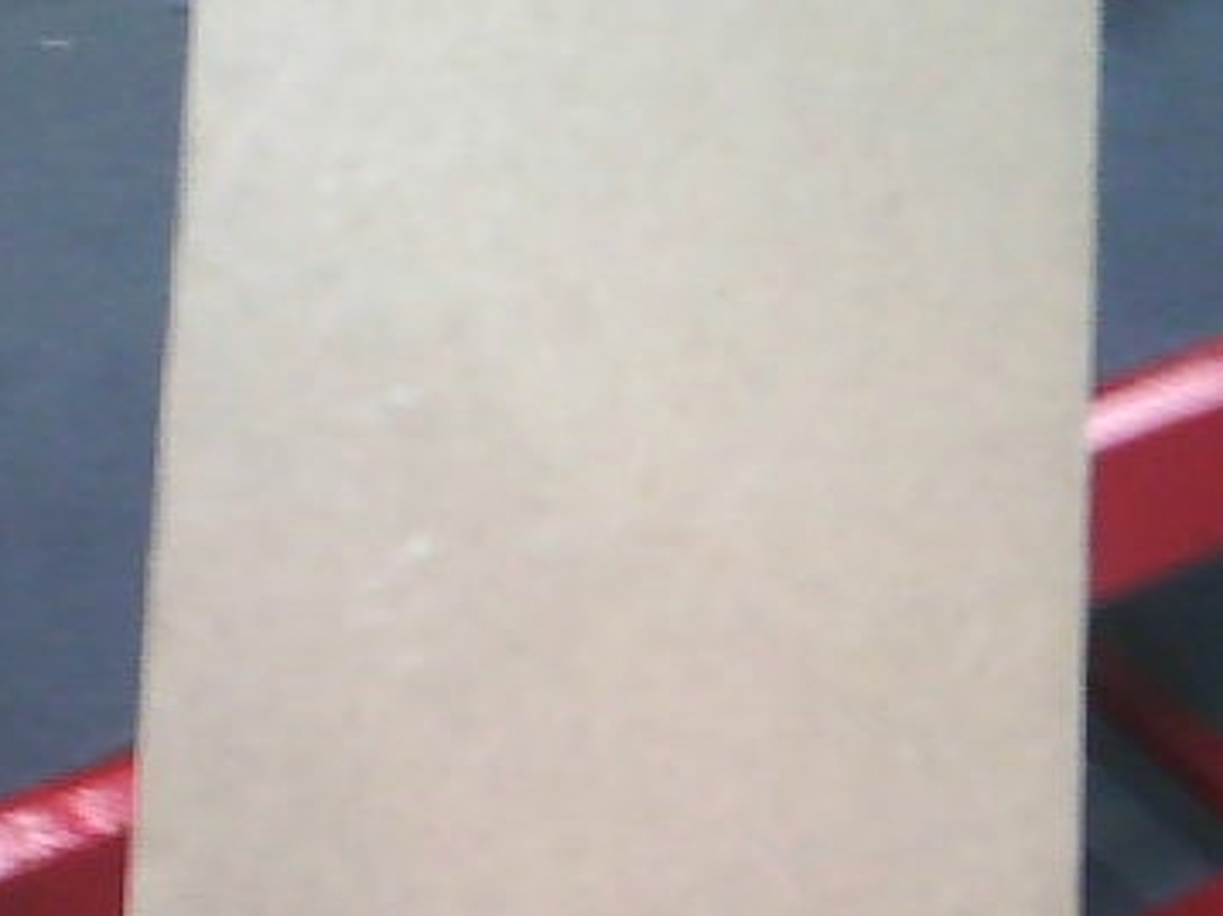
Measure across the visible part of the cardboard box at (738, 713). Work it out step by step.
Actual size ≈ 4.7 cm
Edges: (144, 700), (1080, 721)
Apparent size = √((1080 − 144)² + (721 − 700)²) = 936 px
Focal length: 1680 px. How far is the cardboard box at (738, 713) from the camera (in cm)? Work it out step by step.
Distance from the camera = focal length × actual size ÷ apparent size = 1680 × 4.7 ÷ 936 = 8.4 cm
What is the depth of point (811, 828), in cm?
8.3
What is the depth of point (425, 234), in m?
0.086
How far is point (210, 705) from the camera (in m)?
0.085
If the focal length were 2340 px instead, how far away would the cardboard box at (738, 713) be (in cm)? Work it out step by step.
Distance from the camera = focal length × actual size ÷ apparent size = 2340 × 4.7 ÷ 936 = 11.8 cm
